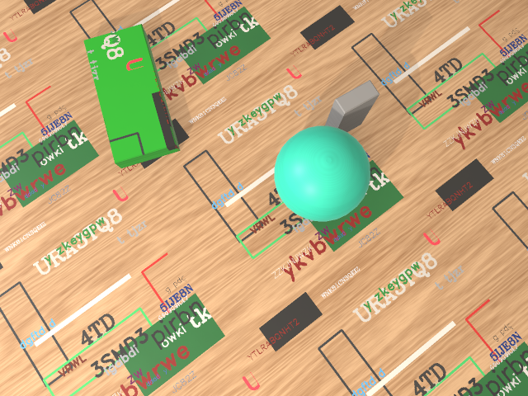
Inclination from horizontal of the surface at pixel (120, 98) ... 0°
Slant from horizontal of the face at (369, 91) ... 0°
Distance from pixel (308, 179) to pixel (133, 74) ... 0.18 m
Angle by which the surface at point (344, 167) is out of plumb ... 69°
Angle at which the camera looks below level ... 79°
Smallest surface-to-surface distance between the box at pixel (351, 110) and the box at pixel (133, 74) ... 0.12 m
